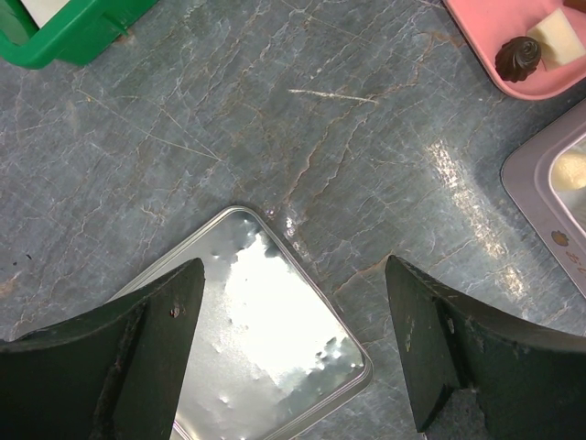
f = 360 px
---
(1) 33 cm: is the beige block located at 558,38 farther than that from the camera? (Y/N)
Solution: N
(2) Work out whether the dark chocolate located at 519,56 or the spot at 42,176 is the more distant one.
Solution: spot at 42,176
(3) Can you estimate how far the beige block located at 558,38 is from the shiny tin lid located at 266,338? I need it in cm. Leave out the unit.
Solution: 30.3
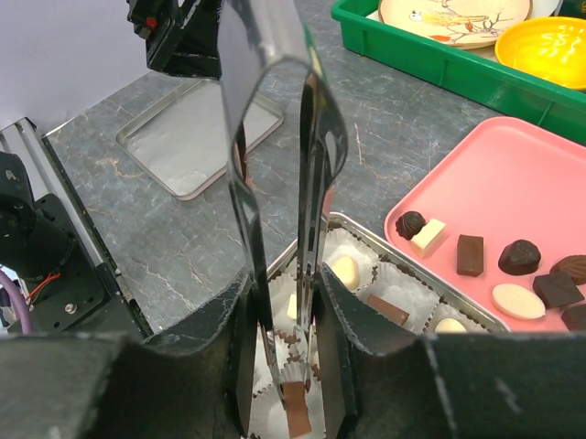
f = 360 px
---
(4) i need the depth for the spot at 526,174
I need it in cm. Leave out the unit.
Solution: 37.1
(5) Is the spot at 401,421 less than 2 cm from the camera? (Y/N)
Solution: N
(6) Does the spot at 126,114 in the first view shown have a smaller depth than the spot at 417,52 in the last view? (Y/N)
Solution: Y
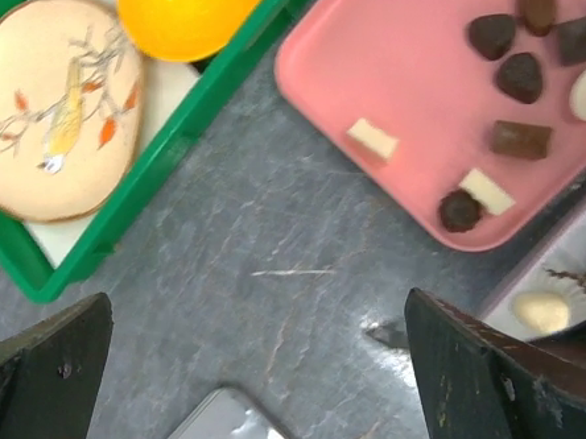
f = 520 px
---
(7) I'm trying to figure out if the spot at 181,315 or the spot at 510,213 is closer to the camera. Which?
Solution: spot at 510,213
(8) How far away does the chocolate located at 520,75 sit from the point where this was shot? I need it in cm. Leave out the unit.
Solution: 35.2
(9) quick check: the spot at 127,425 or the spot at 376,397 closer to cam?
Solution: spot at 376,397
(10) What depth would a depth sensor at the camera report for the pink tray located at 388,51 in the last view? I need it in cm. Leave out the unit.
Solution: 39.1
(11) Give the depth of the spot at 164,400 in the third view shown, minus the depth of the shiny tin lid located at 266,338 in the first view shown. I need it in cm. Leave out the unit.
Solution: 14.0
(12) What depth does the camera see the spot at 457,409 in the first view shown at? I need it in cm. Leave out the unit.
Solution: 8.3
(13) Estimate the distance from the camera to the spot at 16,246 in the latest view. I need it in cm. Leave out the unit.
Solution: 43.7
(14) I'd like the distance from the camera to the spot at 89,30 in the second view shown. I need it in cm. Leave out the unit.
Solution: 56.8
